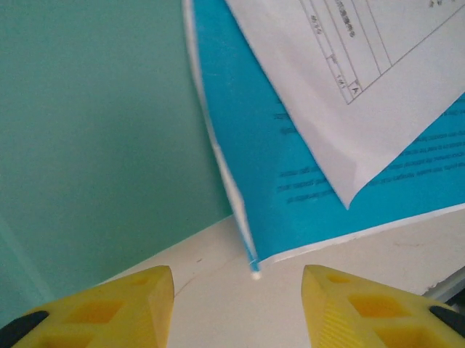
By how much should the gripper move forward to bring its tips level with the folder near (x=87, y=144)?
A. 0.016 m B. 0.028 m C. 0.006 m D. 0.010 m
B
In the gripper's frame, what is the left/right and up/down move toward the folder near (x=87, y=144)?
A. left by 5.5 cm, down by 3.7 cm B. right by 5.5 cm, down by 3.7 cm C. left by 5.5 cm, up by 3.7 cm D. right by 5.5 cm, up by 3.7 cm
C
